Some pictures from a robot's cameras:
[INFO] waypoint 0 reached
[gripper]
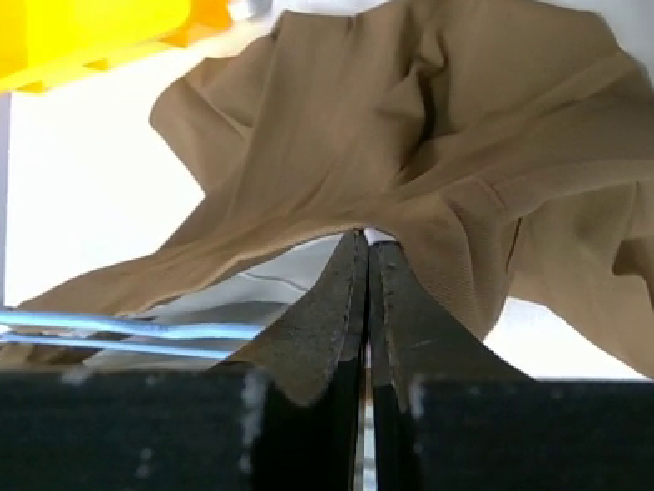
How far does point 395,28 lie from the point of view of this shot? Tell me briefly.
About 0.453 metres from the camera.

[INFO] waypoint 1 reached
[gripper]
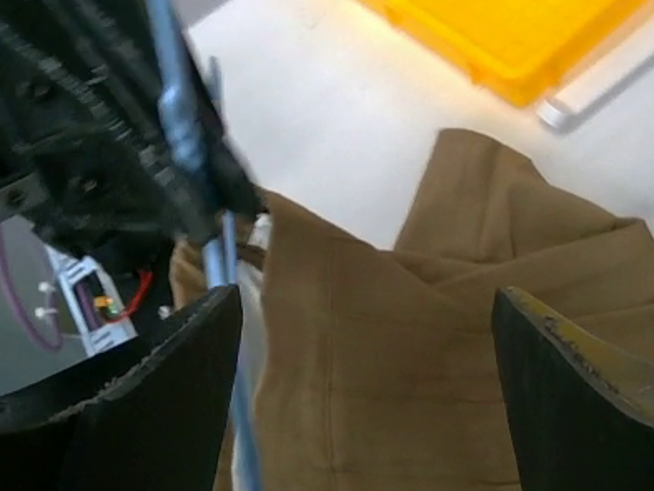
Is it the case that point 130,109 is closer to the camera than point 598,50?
yes

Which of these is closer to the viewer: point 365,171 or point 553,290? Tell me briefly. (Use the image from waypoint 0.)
Closer: point 553,290

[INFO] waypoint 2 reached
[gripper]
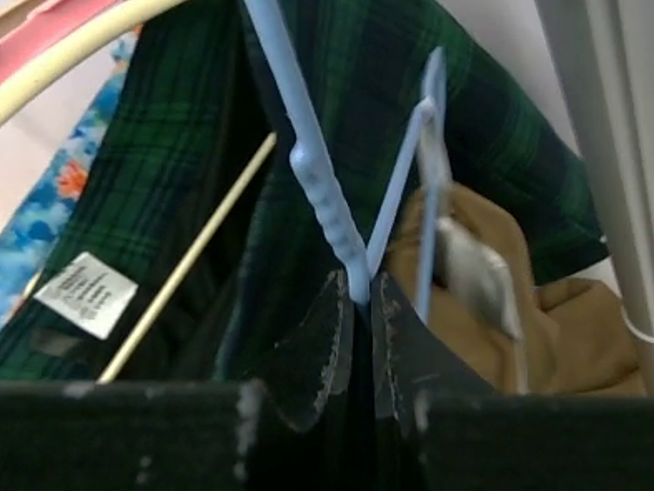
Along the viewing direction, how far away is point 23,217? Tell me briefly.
The camera is 0.346 metres from point 23,217.

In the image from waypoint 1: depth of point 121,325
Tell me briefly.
Point 121,325 sits about 0.603 metres away.

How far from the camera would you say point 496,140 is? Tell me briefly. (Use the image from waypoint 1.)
Depth: 0.544 metres.

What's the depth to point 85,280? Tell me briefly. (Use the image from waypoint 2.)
0.297 metres from the camera.

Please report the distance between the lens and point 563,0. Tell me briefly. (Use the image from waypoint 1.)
0.608 metres, roughly.

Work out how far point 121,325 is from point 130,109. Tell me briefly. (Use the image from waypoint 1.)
My estimate is 0.488 metres.

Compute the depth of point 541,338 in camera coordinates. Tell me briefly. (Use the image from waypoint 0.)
Roughly 0.409 metres.

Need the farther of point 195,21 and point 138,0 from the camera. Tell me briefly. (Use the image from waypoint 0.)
Point 138,0.

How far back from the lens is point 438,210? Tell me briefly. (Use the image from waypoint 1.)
Maybe 0.535 metres.

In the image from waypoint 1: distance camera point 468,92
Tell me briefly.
Its depth is about 0.601 metres.

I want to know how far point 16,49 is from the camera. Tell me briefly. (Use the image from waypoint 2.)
Point 16,49 sits about 0.239 metres away.

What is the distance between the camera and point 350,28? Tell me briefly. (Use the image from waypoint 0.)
Estimated at 0.483 metres.

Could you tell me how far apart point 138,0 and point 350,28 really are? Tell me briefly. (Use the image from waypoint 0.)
They're about 0.304 metres apart.

